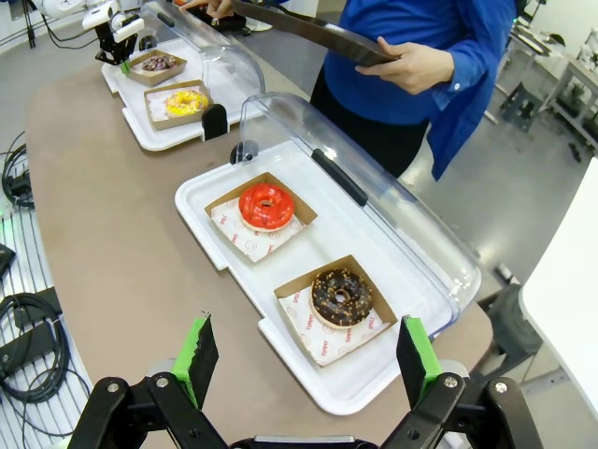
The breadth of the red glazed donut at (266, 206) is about 8.9 centimetres.
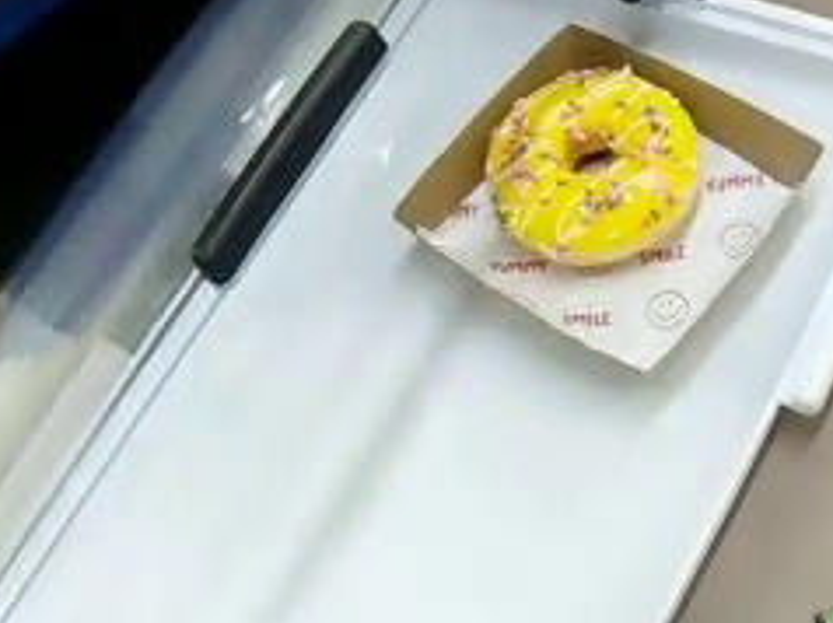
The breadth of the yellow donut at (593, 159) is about 9.2 centimetres.
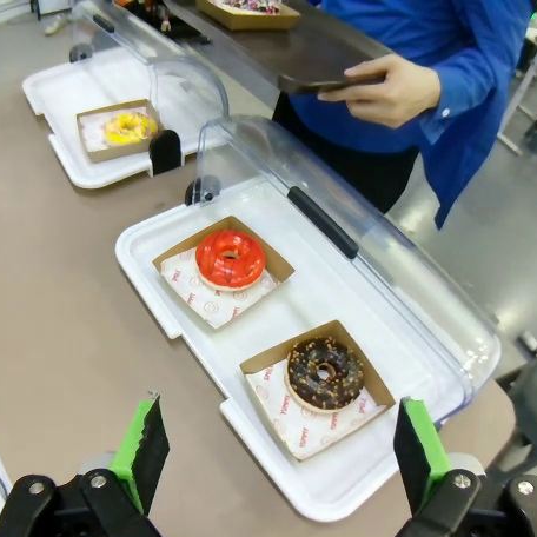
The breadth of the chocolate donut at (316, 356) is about 9.1 centimetres.
